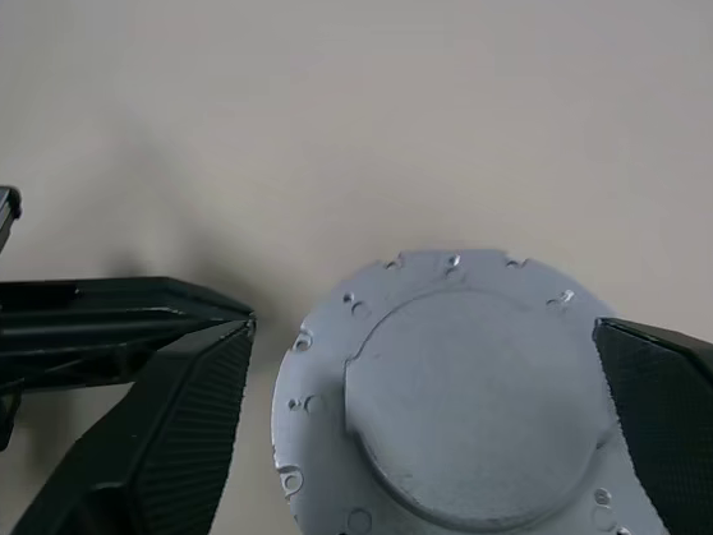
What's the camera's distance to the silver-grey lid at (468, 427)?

4.2 in.

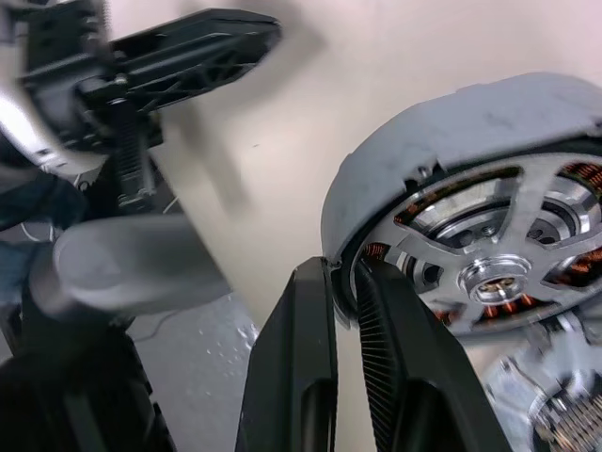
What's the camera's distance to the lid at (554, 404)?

5.9 in.

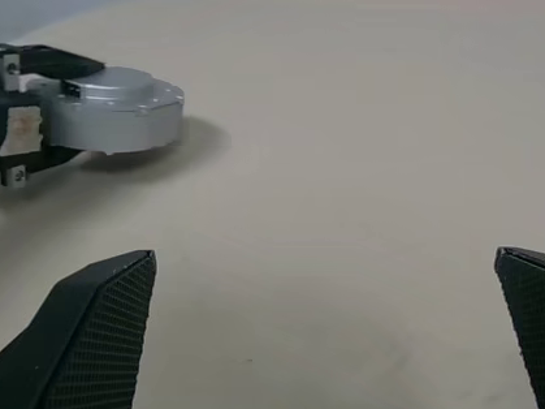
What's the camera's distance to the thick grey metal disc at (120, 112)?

10.8 in.

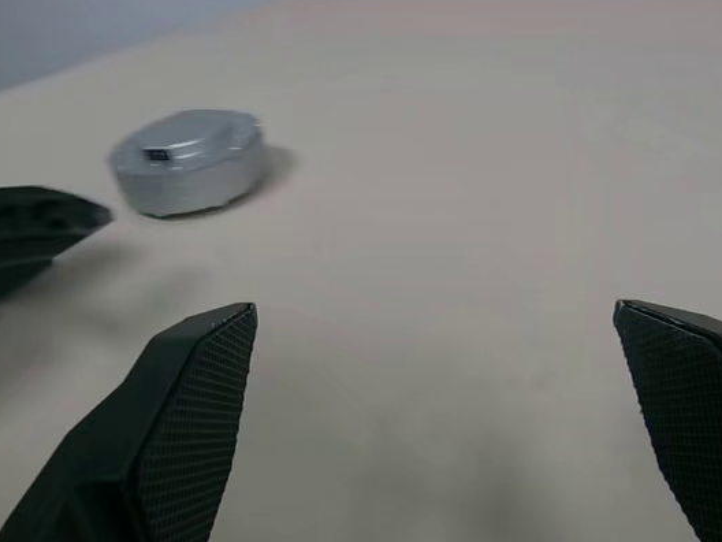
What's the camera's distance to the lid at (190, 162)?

11.9 in.

